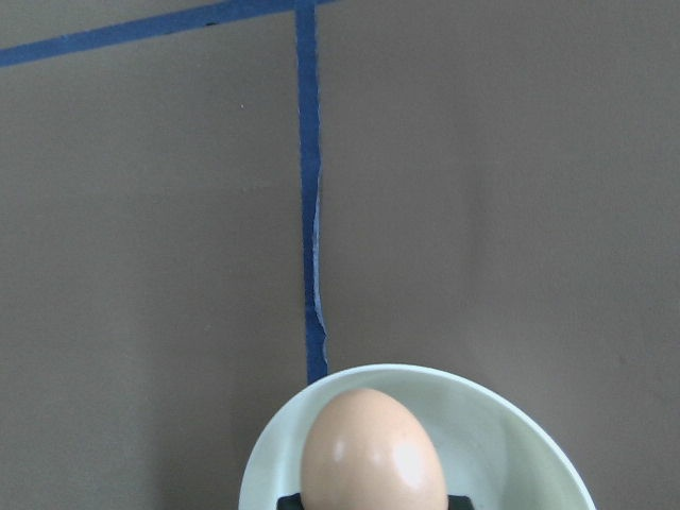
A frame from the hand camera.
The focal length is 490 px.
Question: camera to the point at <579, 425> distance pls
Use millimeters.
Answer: 190 millimeters

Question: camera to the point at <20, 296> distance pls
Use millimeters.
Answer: 273 millimeters

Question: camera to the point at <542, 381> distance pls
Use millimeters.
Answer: 194 millimeters

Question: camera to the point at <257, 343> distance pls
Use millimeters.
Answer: 230 millimeters

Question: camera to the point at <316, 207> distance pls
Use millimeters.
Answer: 221 millimeters

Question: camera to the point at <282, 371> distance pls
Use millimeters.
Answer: 226 millimeters

